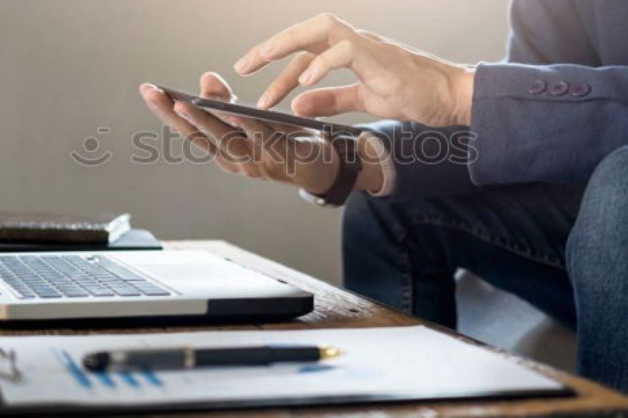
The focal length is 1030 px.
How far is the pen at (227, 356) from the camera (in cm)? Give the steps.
Edges: (82, 362), (340, 353)
Real span across the view ≈ 14.7 cm
Span in pixels = √((340 - 82)² + (362 - 353)²) = 258 px
Depth = focal length × real span / span in pixels = 1030 × 14.7 / 258 = 58.7 cm
